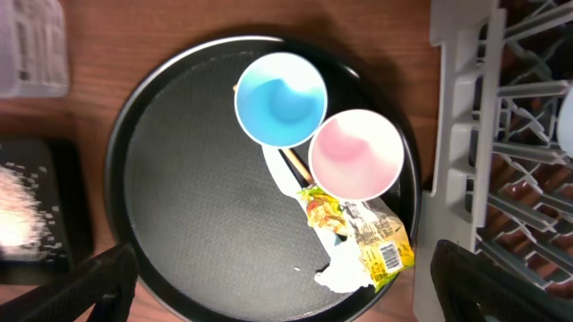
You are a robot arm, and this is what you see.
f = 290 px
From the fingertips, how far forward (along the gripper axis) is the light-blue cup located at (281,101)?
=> I'd say 23.8 cm.
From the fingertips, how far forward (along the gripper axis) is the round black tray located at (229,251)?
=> I'd say 20.5 cm.
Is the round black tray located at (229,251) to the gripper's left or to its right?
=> Left.
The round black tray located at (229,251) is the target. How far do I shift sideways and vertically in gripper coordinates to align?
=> Move 6.8 cm left and 18.1 cm down.
